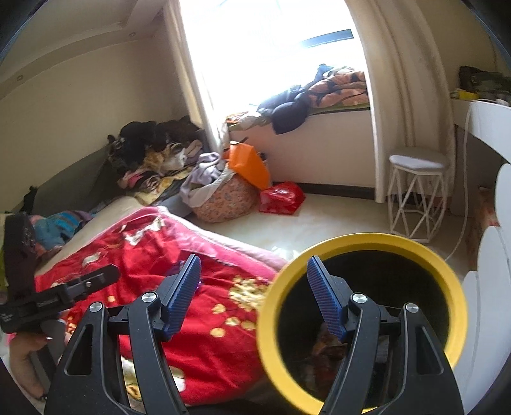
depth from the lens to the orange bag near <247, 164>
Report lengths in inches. The depth is 57.6 in.
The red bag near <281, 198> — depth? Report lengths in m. Its depth is about 1.423 m.
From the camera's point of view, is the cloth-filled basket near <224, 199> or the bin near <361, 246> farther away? The cloth-filled basket is further away.
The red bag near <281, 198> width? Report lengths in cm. Approximately 35.8 cm.
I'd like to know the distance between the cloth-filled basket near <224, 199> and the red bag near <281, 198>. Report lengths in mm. ~427 mm
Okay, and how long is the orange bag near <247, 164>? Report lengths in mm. It measures roughly 409 mm.
